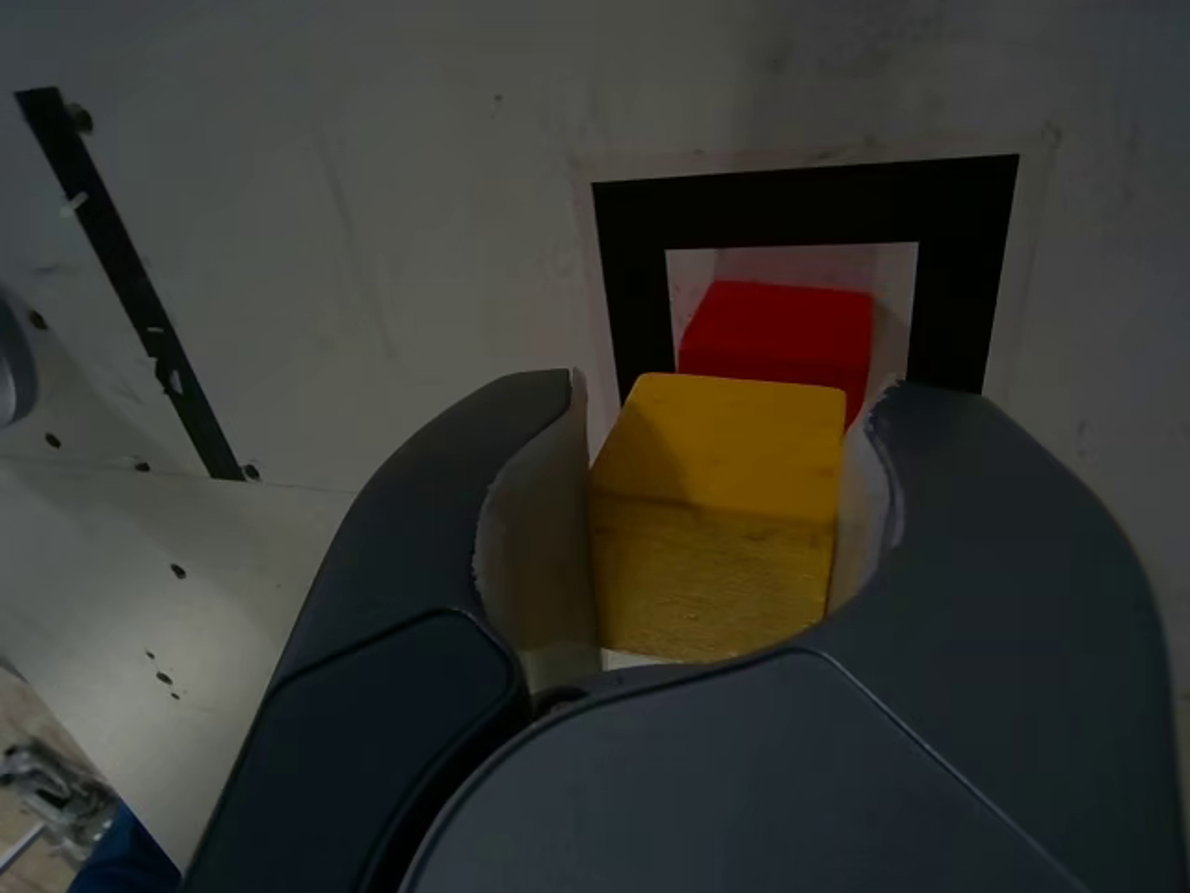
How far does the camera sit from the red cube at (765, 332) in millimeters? 163mm.
